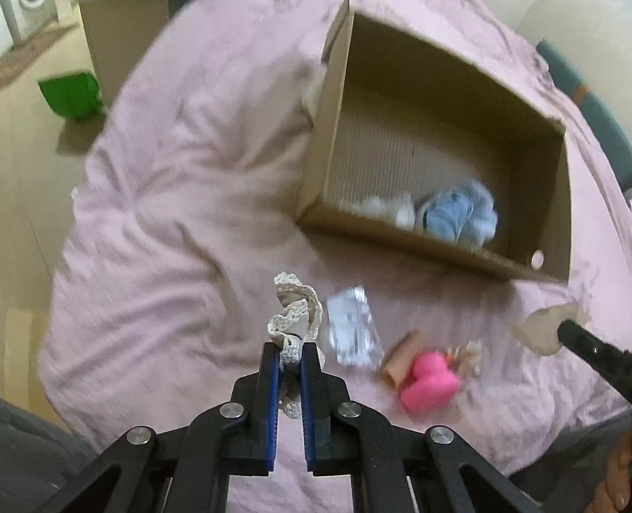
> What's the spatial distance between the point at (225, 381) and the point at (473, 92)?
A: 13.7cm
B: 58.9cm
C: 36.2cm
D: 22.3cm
C
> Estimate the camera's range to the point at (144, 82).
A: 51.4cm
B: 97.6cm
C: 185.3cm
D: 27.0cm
D
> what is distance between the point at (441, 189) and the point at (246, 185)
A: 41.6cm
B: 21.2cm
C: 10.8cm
B
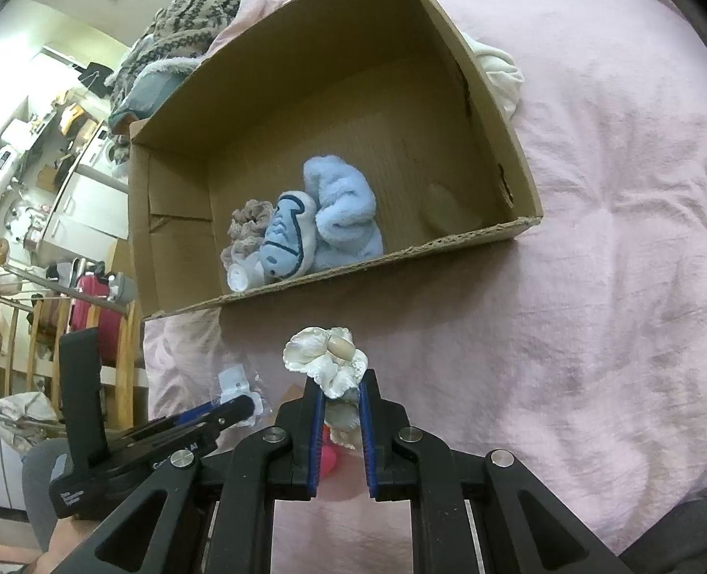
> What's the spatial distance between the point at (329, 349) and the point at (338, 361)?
0.7cm.
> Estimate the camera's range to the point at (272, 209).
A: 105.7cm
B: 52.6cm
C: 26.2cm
C
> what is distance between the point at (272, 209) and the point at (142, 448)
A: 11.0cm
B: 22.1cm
B
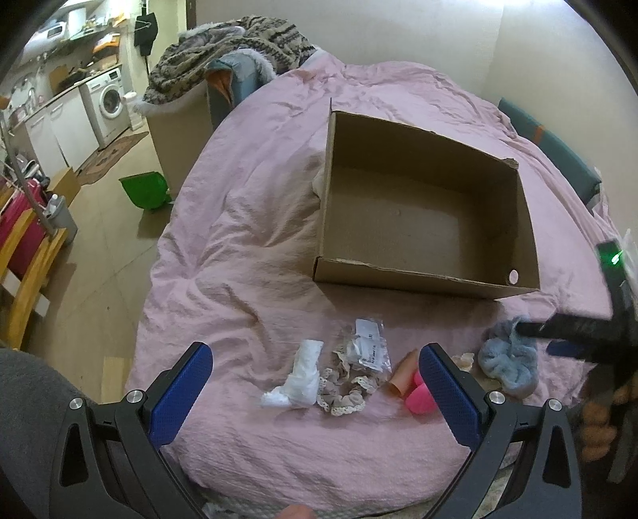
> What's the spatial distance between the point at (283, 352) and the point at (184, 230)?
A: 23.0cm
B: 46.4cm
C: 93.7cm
A
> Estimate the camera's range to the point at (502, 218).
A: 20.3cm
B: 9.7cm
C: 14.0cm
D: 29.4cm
D
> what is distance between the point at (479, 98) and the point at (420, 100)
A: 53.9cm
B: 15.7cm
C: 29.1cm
A
